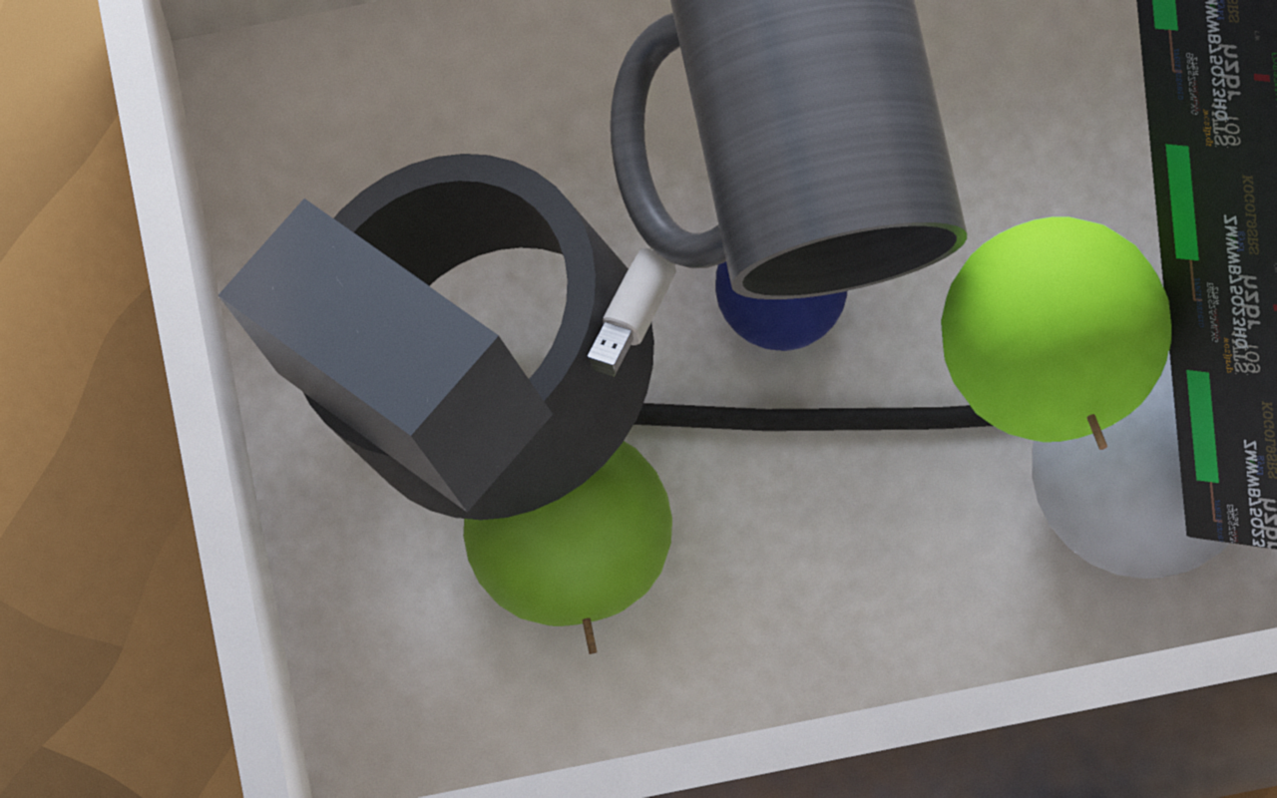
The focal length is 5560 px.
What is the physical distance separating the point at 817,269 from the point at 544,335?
0.461 ft

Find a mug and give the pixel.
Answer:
[797, 144]

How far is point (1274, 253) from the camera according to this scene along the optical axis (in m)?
1.504

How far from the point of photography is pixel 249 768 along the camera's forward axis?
145.1cm

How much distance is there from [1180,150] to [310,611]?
0.995ft

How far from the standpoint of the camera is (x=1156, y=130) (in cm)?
150.8

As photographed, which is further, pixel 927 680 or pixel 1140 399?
pixel 927 680

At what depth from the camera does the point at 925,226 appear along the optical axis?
1529 mm

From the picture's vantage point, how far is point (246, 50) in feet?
5.508

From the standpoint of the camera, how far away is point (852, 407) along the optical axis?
1.647 metres

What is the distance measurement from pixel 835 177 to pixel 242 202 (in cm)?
25.3

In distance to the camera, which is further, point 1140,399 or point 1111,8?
point 1111,8

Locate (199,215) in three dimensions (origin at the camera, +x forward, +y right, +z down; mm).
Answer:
(1623, -128, -53)

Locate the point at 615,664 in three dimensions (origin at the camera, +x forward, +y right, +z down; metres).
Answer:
(1.627, -0.007, 0.078)

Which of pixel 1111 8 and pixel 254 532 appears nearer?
pixel 254 532

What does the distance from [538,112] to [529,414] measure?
17.4 cm

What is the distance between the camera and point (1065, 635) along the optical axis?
1.628m

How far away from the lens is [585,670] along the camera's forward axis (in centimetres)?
162.7
